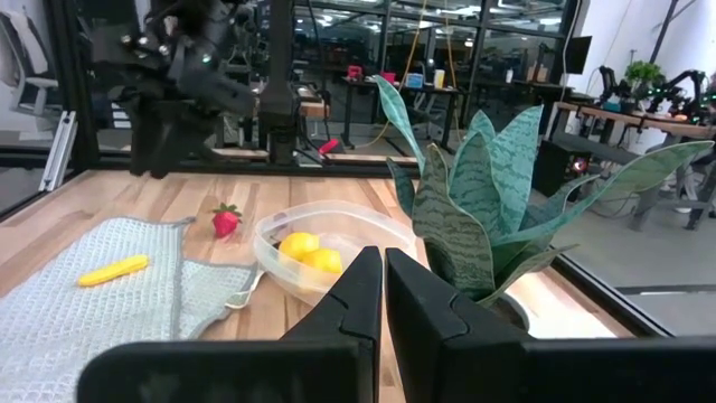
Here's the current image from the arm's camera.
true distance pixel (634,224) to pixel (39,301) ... 12.8 feet.
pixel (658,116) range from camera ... 9.6 feet.
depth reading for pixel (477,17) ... 12.9 feet.
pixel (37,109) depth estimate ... 9.1 feet.
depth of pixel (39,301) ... 1.1 feet.
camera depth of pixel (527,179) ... 0.9 feet.
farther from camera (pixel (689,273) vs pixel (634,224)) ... Pixel (634,224).
